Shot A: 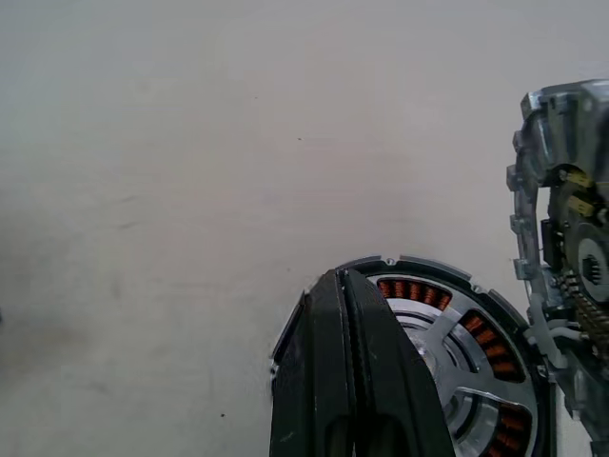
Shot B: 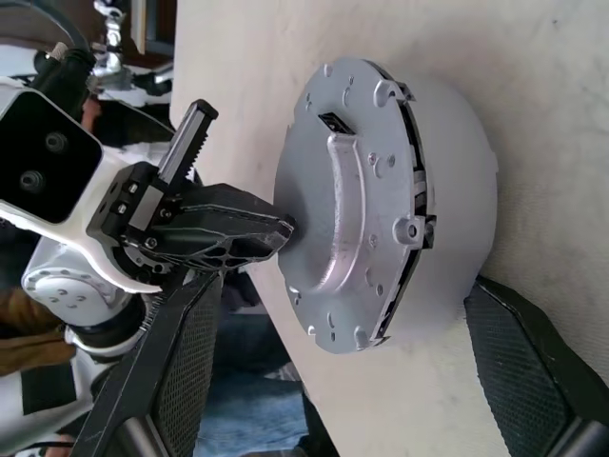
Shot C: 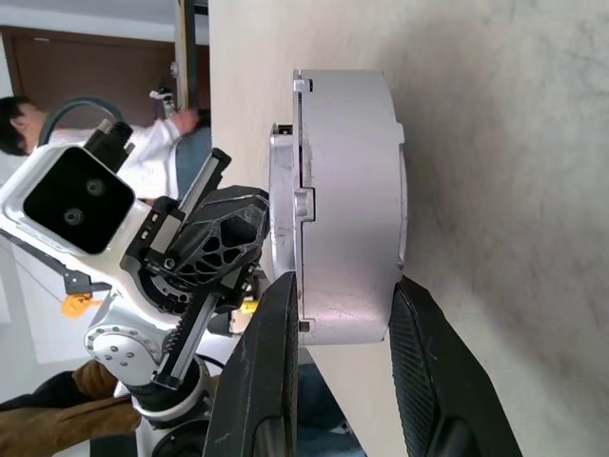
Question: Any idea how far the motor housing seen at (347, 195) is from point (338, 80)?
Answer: roughly 3.4 centimetres

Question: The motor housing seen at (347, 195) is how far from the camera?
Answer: roughly 8.0 centimetres

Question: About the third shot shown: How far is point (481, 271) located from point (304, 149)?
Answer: roughly 5.9 centimetres

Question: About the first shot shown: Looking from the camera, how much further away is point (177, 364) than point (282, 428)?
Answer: roughly 7.9 centimetres

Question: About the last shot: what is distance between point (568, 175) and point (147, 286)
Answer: roughly 17.8 centimetres

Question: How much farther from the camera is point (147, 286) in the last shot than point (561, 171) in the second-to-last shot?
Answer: 10.4 centimetres

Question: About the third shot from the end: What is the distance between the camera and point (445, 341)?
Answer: roughly 10.8 centimetres

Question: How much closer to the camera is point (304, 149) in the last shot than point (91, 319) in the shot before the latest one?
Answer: 18.5 centimetres

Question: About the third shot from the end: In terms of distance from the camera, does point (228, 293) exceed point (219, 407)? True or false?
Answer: true

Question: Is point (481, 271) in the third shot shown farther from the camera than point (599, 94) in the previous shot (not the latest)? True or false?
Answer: true

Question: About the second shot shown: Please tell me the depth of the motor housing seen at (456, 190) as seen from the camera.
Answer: roughly 7.9 centimetres

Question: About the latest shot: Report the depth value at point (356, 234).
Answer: roughly 8.2 centimetres

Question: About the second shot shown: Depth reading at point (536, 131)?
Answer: roughly 8.9 centimetres

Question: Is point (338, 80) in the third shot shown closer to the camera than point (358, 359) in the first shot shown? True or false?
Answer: false

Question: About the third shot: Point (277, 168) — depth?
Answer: roughly 9.7 centimetres

